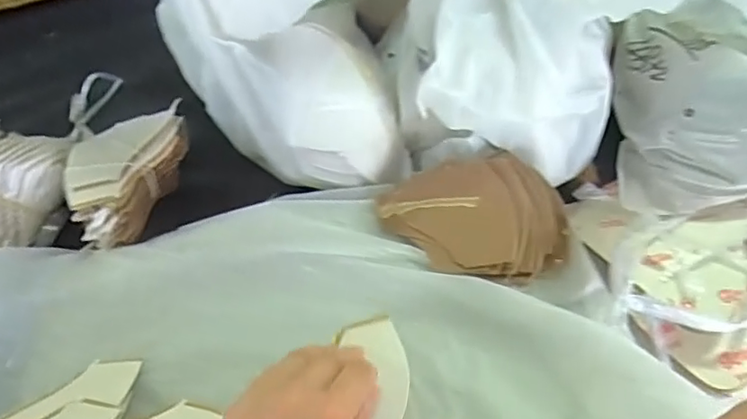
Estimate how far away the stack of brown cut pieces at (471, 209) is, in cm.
41.5
